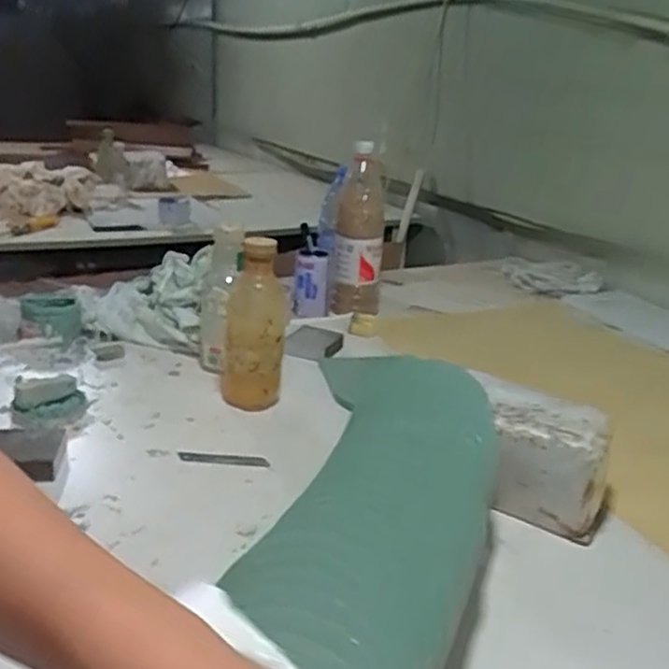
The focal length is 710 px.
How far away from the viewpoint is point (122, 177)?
216.8 centimetres

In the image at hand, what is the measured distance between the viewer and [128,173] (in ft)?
7.422

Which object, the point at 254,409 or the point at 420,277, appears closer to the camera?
the point at 254,409

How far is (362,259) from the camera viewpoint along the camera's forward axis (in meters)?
1.257

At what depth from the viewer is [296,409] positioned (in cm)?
93.1

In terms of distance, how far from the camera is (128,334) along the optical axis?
1.066 meters

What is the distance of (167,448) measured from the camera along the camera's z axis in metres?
0.799

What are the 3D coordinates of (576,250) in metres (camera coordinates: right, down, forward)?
(0.537, -0.186, 1.572)

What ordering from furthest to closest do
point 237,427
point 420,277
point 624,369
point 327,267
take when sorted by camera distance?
1. point 420,277
2. point 327,267
3. point 624,369
4. point 237,427

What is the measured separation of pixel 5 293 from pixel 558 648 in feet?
3.593

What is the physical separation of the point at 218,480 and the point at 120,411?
0.195 metres

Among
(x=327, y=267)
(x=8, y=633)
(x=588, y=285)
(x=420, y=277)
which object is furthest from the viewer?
(x=420, y=277)

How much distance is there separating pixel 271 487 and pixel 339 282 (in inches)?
25.13

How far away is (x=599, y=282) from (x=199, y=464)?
1.043m

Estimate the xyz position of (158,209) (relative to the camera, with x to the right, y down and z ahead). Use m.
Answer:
(-0.495, -0.350, 1.985)

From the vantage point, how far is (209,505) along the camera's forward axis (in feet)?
2.284

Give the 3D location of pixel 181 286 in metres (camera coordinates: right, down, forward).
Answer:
(-0.240, -0.075, 1.108)

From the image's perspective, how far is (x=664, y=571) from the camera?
0.653 m

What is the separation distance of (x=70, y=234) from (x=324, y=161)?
3.373 ft

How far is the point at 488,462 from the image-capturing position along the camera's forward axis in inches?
23.66

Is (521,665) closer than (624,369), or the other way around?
(521,665)

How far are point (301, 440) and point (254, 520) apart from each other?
18.8 cm

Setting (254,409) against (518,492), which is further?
(254,409)
